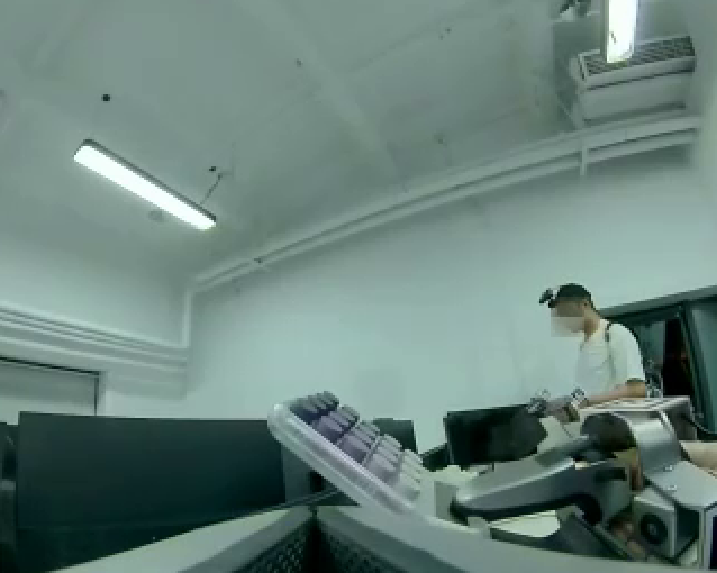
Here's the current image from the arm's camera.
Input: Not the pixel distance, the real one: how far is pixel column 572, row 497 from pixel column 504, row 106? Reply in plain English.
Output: About 3.18 m apart.
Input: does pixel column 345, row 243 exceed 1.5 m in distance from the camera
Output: yes
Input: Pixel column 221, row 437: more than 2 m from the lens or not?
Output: no
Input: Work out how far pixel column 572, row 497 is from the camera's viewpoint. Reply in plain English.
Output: About 0.16 m.
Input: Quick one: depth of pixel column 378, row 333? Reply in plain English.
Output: It's about 2.75 m away.
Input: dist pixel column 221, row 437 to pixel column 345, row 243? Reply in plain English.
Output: 2.57 m or so.
